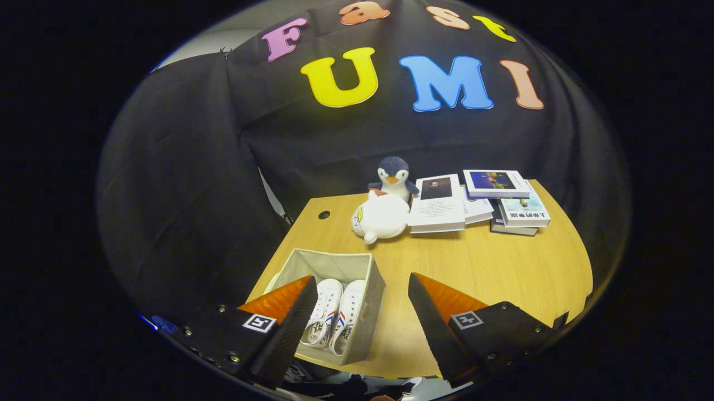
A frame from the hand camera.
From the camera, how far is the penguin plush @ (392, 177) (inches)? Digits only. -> 22.4
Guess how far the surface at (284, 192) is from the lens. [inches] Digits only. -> 41.1
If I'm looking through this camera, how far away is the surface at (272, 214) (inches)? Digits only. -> 40.9
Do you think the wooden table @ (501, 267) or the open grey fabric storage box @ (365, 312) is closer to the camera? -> open grey fabric storage box
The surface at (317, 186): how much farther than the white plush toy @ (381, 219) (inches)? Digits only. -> 17.3
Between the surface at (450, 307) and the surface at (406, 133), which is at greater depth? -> surface at (406, 133)
